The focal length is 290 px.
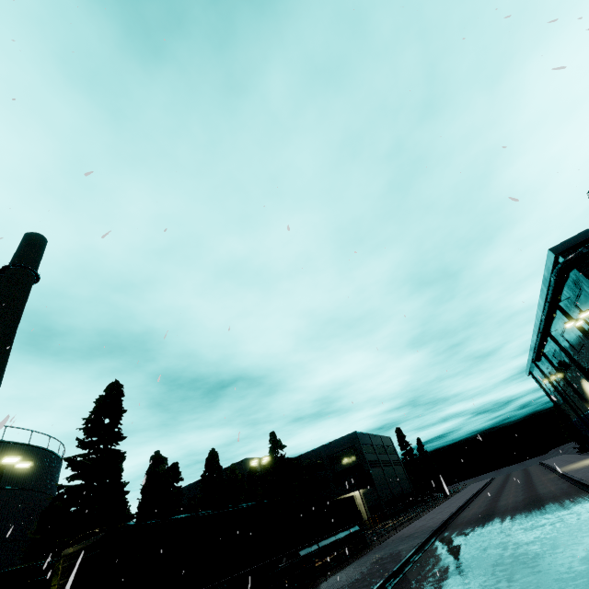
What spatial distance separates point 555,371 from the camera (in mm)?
45656

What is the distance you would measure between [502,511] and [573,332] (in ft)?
71.1

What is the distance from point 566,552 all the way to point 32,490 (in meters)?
33.2

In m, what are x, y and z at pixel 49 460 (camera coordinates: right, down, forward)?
(-21.07, 14.27, 25.30)

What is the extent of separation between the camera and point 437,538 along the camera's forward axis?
2184 cm

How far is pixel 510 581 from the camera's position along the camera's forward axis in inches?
397

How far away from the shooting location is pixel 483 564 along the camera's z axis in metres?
12.7

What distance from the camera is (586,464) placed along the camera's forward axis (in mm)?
34125

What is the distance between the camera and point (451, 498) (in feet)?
171

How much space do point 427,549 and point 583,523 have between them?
9.46 meters

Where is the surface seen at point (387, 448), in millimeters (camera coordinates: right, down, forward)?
(23333, 38505, 73562)

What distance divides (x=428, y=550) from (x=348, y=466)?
146 ft

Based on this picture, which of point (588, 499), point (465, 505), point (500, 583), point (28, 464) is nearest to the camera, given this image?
point (500, 583)

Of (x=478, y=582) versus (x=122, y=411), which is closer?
(x=478, y=582)

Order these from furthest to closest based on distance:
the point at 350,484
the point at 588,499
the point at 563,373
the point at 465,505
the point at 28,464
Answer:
the point at 350,484, the point at 563,373, the point at 465,505, the point at 588,499, the point at 28,464

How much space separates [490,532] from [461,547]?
109 inches

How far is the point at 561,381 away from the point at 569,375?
20.9ft

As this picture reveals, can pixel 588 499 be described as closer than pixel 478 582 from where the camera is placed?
No

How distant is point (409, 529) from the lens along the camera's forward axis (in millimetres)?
29734

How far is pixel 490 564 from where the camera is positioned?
40.7 ft

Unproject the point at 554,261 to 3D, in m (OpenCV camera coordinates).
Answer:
(23.13, -2.91, 26.20)

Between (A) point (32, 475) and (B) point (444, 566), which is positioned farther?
(A) point (32, 475)

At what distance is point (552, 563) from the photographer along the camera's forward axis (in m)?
10.4
